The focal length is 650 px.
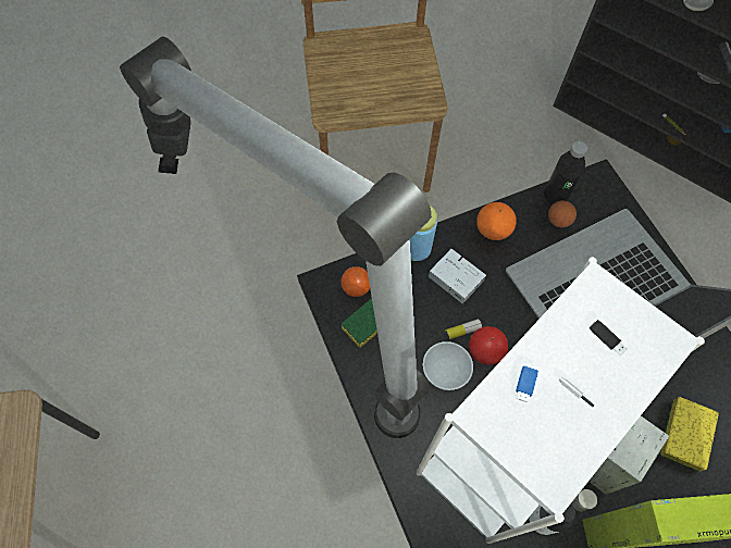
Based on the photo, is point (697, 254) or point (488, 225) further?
point (697, 254)

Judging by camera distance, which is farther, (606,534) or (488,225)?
(488,225)

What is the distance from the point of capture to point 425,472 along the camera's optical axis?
45.62 inches

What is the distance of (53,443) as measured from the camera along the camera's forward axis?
206.6 centimetres

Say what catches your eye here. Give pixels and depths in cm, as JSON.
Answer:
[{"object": "box", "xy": [697, 520], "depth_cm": 86.8}, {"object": "plug", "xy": [607, 337], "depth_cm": 81.7}]

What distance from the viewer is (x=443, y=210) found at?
8.058 feet

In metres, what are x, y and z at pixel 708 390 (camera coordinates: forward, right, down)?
(1.247, 0.650, 0.222)

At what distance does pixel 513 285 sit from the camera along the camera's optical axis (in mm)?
1334

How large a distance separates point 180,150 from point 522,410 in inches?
25.04

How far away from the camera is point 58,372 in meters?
2.167

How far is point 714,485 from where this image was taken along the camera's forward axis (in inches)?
46.15

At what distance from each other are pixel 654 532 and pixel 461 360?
1.519ft

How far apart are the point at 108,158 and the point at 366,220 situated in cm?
223.3

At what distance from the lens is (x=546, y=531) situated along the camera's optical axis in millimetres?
1075

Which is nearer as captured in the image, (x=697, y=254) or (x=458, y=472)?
(x=458, y=472)

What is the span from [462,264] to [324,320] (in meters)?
0.303

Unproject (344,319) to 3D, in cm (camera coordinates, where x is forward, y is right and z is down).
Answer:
(130.2, -4.3, 9.1)

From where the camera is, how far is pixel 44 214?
2.434 m
